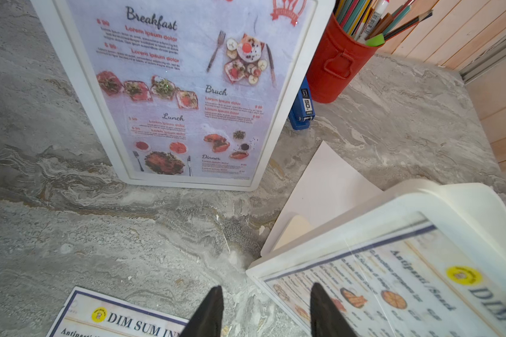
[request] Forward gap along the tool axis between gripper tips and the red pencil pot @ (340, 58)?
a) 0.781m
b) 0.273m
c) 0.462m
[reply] b)
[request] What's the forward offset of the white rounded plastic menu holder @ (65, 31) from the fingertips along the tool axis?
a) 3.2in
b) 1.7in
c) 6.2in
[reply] a)
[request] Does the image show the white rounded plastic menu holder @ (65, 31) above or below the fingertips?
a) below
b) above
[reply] b)
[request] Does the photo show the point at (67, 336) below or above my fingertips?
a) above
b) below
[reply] b)
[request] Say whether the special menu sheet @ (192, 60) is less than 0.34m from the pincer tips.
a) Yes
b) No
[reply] a)
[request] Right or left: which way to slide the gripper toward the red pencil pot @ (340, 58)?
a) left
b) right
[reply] b)
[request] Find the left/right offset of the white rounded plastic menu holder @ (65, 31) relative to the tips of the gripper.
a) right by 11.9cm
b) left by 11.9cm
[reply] b)
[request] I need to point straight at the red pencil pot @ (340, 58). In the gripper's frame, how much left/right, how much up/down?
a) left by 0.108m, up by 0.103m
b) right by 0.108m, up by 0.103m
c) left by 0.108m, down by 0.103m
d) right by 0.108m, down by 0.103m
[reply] b)
